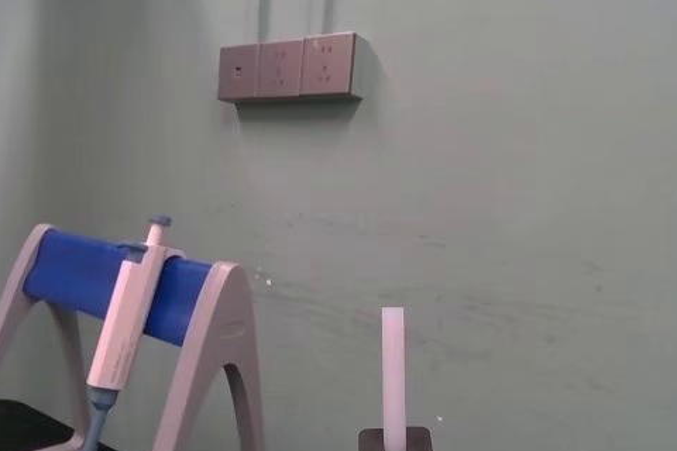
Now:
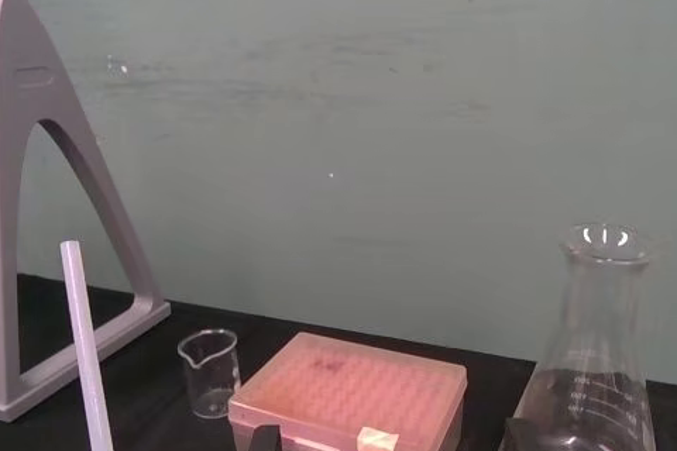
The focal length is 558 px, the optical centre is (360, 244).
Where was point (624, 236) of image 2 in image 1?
out of view
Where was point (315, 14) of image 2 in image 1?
[449, 274]
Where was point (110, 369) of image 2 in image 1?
out of view
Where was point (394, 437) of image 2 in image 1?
out of view
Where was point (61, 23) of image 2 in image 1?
[226, 235]
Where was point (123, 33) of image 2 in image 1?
[276, 253]
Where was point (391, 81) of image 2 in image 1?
[512, 345]
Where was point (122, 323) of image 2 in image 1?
out of view
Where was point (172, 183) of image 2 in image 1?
[284, 390]
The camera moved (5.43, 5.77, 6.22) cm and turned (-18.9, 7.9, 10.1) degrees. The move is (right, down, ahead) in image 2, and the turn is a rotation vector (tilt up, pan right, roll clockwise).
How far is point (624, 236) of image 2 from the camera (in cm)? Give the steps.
In image 1: out of view, so can't triangulate
Estimated depth ≈ 26.2 cm
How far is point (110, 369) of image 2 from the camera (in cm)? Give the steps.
In image 1: out of view, so can't triangulate
Estimated depth ≈ 43.9 cm
